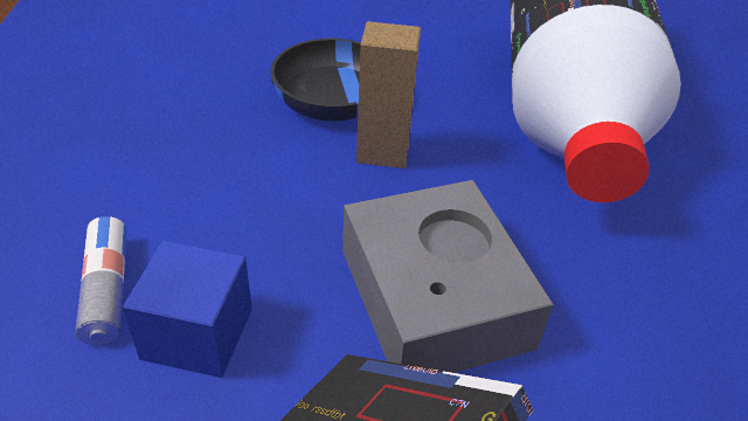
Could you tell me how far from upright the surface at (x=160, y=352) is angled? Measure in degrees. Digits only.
0
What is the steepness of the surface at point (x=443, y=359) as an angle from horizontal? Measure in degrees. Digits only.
90
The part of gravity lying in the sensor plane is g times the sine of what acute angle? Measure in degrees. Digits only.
46
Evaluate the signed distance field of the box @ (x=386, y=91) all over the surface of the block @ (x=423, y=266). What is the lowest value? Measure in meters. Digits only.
0.040
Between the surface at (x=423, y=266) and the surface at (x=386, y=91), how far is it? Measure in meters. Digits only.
0.084
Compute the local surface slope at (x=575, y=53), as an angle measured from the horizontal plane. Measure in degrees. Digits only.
44
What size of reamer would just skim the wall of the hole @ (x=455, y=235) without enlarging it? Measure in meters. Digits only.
0.026
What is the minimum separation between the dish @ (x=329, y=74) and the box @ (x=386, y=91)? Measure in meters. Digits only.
0.006
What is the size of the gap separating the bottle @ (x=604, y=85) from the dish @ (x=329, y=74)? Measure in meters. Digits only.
0.056
